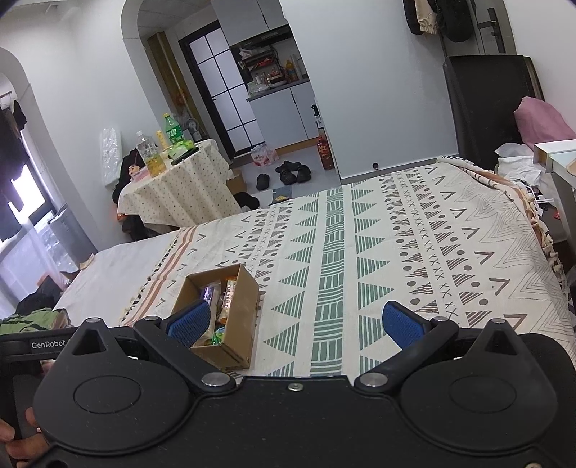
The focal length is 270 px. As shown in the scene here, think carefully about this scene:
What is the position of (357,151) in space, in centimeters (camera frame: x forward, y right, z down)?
(176.2, 43.1, -58.8)

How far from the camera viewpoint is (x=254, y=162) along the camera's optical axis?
293.4 cm

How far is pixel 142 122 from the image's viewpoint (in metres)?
1.667

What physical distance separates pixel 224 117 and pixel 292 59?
3.940 ft

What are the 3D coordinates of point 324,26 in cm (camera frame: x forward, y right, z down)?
(125.6, 17.9, -127.4)

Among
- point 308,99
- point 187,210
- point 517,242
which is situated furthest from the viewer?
point 308,99

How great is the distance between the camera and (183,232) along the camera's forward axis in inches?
41.12

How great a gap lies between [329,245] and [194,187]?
76.6 cm

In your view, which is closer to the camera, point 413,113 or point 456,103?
point 456,103

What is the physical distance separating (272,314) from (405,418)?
1.682 feet

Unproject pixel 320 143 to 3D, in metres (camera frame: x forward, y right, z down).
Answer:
(2.068, 0.206, -0.747)

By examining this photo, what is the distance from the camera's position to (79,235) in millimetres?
1742

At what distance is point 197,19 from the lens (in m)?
2.418

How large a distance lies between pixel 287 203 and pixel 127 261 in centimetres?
77.1

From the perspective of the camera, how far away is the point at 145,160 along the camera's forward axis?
3.375 feet

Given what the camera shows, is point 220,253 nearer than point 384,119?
Yes

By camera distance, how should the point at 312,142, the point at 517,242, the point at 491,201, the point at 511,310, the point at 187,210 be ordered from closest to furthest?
the point at 511,310 < the point at 517,242 < the point at 491,201 < the point at 187,210 < the point at 312,142

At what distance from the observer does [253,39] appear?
236.6cm

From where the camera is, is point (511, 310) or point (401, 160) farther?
point (401, 160)

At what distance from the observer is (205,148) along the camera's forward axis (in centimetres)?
119.8

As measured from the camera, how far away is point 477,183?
0.587 m

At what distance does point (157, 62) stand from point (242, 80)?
4.038 feet

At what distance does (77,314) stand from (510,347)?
1296mm
